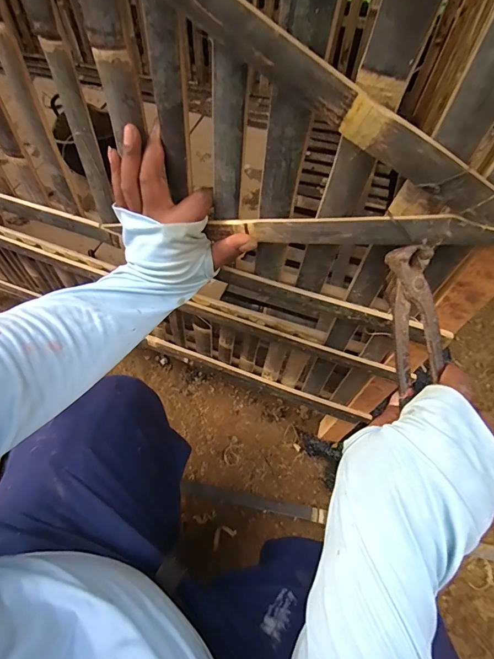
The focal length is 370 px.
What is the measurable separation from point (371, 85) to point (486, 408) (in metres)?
0.907

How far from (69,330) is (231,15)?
26.9cm

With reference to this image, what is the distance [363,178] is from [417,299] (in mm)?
101

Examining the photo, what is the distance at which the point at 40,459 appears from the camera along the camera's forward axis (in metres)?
0.448

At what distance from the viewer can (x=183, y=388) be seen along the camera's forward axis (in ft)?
2.831

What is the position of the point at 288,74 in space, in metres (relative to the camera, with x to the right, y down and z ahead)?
(0.023, -0.156, 0.228)

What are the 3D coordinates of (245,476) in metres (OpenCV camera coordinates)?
(-0.012, 0.304, 0.782)

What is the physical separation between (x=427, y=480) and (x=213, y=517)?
0.584 m

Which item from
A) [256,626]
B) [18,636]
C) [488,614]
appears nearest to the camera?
[18,636]

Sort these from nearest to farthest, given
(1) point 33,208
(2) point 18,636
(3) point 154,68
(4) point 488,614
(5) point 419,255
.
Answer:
(2) point 18,636, (3) point 154,68, (5) point 419,255, (1) point 33,208, (4) point 488,614

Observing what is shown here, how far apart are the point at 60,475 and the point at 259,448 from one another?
0.456m

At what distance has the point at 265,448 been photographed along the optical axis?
31.91 inches

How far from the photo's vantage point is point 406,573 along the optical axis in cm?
24.8

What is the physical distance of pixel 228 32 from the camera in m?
0.220

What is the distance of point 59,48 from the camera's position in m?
0.271

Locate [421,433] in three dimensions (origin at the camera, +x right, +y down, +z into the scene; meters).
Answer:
(0.115, 0.070, 0.269)

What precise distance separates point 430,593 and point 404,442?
9.1cm

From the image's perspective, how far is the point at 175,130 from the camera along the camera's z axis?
0.295 metres

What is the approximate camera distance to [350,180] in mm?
287

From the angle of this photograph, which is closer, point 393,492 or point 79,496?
point 393,492

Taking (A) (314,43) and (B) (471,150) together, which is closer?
(A) (314,43)

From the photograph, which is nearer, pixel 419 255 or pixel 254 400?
pixel 419 255

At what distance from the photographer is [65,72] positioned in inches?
11.30
